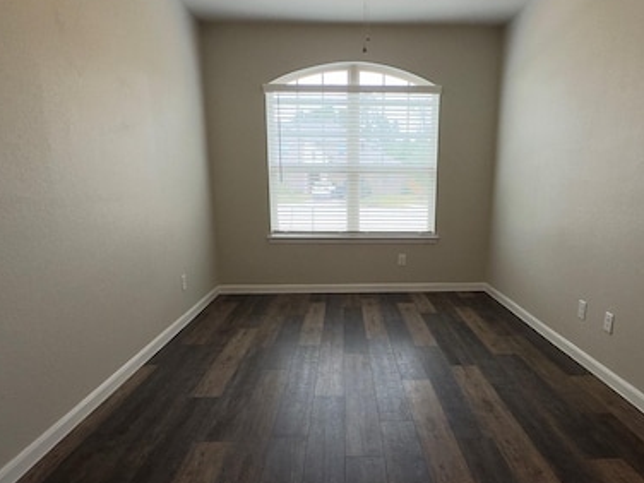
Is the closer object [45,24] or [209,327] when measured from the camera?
[45,24]

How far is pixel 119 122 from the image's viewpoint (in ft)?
8.83

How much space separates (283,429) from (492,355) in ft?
5.07

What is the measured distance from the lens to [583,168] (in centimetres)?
270

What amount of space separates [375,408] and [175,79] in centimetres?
286

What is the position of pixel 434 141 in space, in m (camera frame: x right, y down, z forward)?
(1.14, -0.97, 4.38)

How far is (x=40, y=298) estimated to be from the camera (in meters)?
1.96

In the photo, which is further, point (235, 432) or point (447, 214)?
point (447, 214)

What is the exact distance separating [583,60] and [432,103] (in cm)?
171

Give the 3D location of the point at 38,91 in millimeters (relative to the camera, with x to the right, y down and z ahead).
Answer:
(-1169, -613, 2024)

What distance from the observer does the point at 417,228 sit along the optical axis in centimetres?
450

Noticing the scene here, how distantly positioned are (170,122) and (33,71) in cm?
149

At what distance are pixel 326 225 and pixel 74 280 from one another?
2.67 meters

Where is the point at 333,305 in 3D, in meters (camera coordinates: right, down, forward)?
(0.13, 0.61, 4.08)

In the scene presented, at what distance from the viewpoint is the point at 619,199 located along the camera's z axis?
2.32 metres

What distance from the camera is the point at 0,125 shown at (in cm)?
180

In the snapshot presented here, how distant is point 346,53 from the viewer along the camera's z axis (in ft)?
13.9

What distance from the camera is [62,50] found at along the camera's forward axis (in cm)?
220

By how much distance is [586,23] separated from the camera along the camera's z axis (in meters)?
2.69

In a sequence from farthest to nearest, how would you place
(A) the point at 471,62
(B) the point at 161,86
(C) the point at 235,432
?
1. (A) the point at 471,62
2. (B) the point at 161,86
3. (C) the point at 235,432

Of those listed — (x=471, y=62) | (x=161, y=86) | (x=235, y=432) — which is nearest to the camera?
(x=235, y=432)

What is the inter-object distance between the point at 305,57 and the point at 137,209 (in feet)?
7.48

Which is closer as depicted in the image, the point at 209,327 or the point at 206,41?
the point at 209,327
